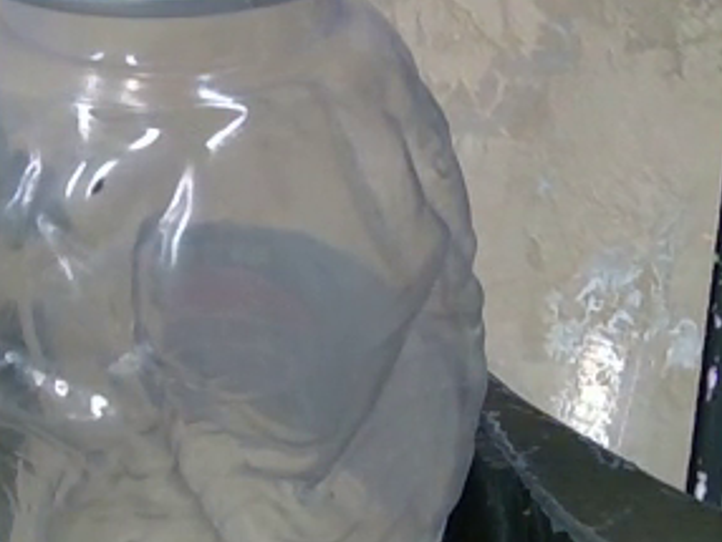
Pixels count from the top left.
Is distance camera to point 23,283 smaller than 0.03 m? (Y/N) N
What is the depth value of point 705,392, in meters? 0.376 m
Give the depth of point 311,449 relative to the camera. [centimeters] 7.4 cm
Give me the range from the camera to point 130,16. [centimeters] 6.2 cm
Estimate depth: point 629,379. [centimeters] 37.6 cm
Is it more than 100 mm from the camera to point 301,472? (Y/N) N
